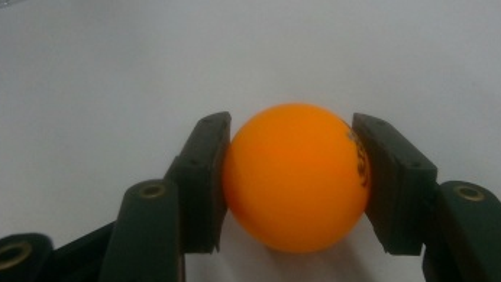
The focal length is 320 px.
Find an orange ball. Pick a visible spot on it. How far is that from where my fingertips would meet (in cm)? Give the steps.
Where the fingertips would meet: pixel (286, 133), depth ≈ 11.2 cm
Orange ball: pixel (297, 182), depth ≈ 6.5 cm
Forward = object depth - fingertip depth = 6.5 - 11.2 = -4.7 cm
Right of the fingertips ≈ -0.1 cm
Down from the fingertips ≈ 0.7 cm
Total distance = √(forward² + right² + down²) = √((-4.7)² + (-0.1)² + 0.7²) = 4.8 cm
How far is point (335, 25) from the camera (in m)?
0.16
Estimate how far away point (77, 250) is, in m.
0.06
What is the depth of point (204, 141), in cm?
7.9
